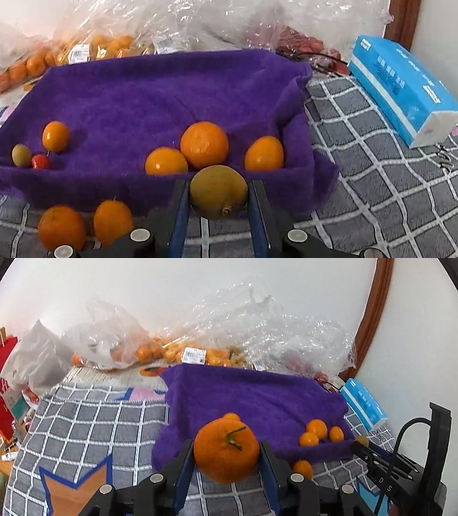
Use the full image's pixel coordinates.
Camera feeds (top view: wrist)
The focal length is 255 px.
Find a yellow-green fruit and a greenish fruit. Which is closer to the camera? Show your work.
Yellow-green fruit: pixel (219, 191), depth: about 10.9 cm
Greenish fruit: pixel (21, 155), depth: about 20.6 cm
Depths: 10.9 < 20.6
Closer: yellow-green fruit
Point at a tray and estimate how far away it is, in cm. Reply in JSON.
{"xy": [147, 98], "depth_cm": 30.3}
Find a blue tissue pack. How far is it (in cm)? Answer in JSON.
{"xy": [403, 90], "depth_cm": 22.3}
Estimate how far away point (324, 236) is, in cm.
16.0
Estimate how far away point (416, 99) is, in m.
0.205
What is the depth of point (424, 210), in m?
0.161
